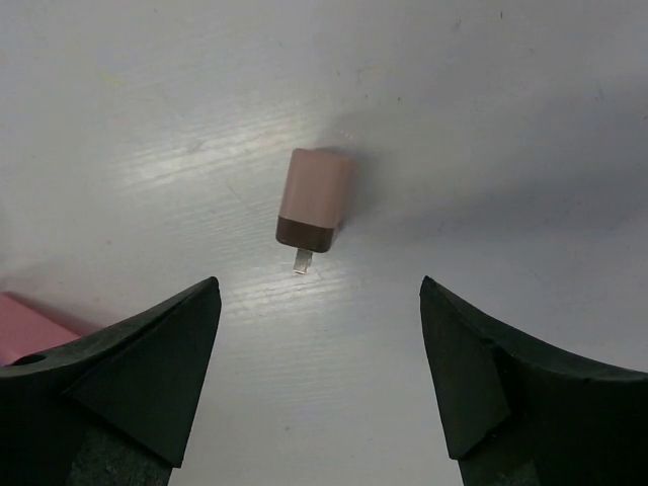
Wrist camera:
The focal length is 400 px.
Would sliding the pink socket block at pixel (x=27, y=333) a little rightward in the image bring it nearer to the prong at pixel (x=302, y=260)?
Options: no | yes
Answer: yes
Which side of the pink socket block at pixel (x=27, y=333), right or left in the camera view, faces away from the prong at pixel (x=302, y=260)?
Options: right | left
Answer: left
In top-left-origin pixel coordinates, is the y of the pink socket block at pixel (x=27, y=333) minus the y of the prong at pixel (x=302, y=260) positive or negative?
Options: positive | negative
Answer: positive
